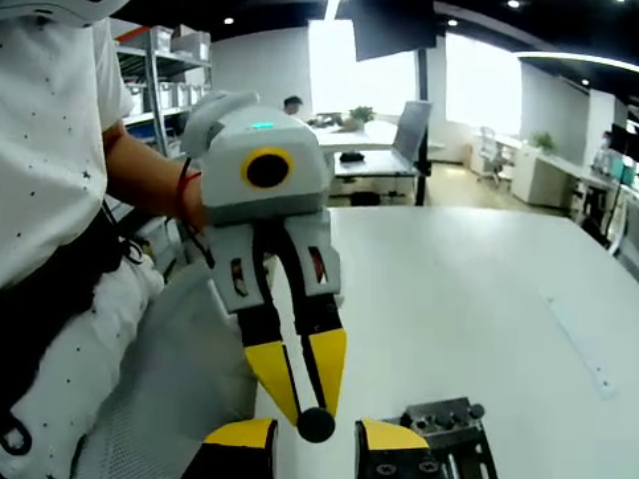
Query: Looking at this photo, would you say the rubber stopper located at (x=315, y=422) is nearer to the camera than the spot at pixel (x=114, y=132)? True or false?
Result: True
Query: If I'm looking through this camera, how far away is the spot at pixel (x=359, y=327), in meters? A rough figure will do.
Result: Approximately 0.44 m.
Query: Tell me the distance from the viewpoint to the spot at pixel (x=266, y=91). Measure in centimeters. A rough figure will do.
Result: It's 385 cm away.
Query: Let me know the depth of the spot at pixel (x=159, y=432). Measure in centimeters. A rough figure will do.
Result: That's 21 cm.
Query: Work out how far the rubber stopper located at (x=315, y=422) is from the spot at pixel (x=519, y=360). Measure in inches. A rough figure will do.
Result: ~17 in
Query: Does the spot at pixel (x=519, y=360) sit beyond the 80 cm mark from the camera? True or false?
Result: False
